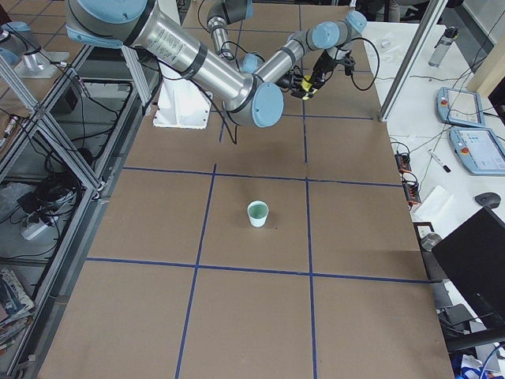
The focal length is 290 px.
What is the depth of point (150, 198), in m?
1.185
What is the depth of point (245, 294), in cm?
97.1
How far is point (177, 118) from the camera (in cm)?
140.4
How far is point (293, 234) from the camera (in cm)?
109.5
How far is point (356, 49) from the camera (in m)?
1.822
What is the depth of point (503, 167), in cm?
137.3
